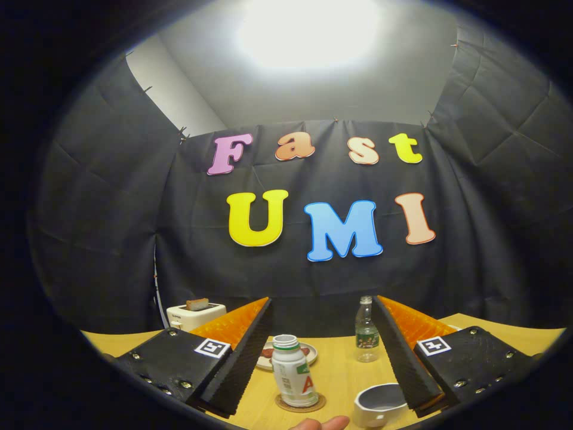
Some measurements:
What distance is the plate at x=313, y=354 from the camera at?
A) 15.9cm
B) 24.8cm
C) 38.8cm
C
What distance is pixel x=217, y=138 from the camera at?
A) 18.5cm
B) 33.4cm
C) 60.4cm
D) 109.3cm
D
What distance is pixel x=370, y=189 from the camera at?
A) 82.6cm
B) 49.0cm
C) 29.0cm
A
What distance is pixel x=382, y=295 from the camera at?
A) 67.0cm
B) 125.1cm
A
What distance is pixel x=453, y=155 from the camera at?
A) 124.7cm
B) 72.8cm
B
